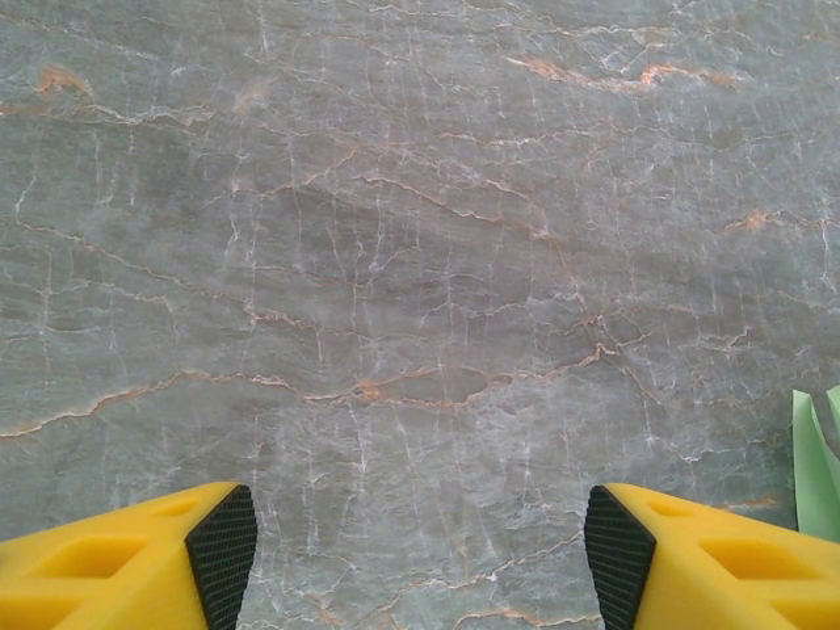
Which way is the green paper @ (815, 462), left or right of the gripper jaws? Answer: right
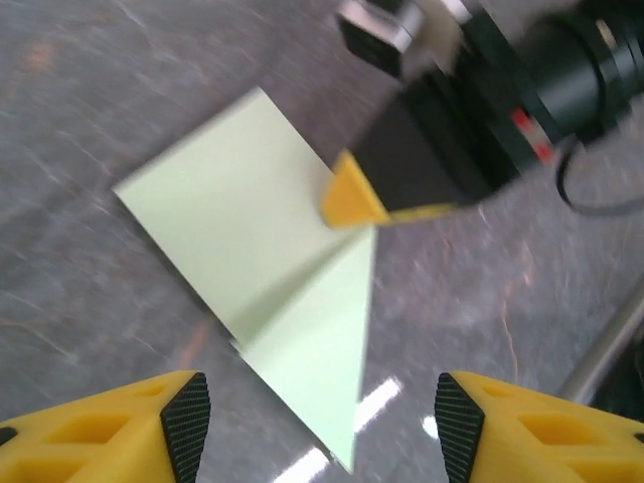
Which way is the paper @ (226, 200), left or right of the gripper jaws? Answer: left
